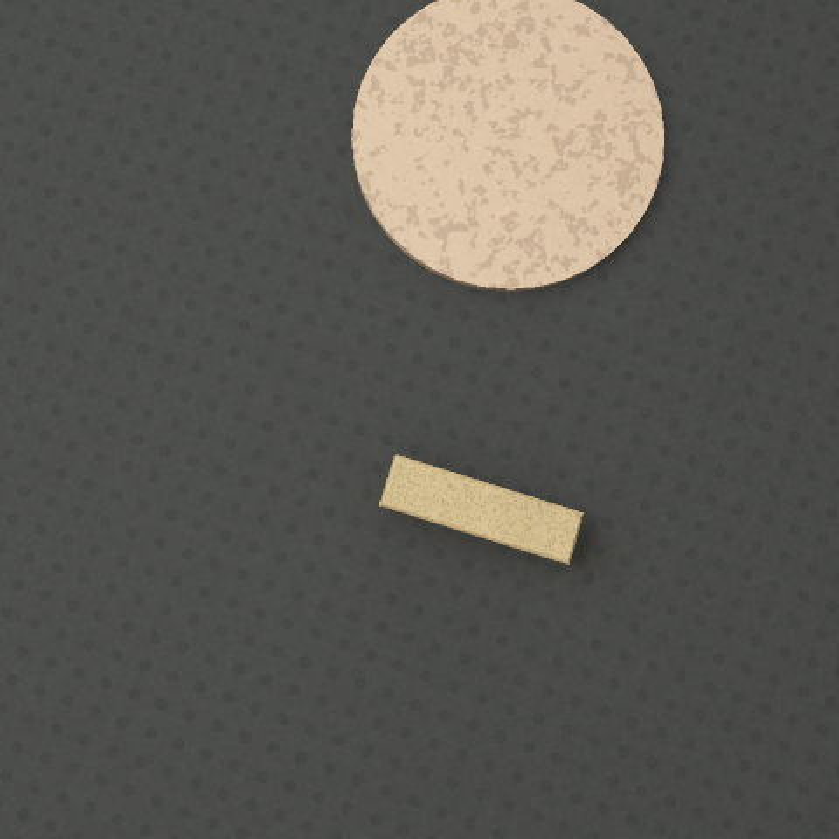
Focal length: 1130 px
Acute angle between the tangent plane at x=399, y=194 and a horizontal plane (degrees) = 0 degrees
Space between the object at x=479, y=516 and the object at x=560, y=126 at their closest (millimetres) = 60 mm
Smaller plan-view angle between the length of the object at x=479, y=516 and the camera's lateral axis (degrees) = 17 degrees
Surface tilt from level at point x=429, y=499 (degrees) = 0 degrees
